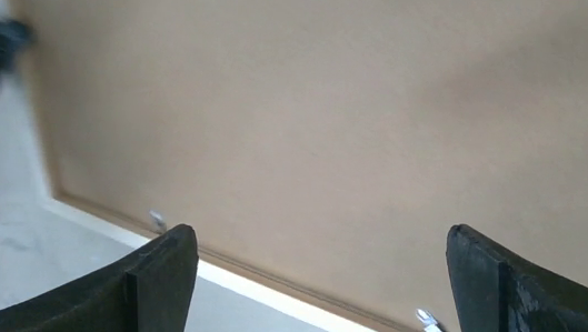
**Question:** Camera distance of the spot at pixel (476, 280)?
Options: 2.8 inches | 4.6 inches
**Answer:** 4.6 inches

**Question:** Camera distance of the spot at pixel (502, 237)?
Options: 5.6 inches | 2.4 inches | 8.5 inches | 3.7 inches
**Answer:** 8.5 inches

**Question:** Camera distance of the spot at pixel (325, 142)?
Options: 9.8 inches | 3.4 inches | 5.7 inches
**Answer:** 9.8 inches

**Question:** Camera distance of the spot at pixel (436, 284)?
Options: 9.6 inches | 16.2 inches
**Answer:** 9.6 inches

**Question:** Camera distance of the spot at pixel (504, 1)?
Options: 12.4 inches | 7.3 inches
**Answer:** 7.3 inches

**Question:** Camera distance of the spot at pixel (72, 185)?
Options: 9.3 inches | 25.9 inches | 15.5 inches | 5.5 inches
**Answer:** 15.5 inches

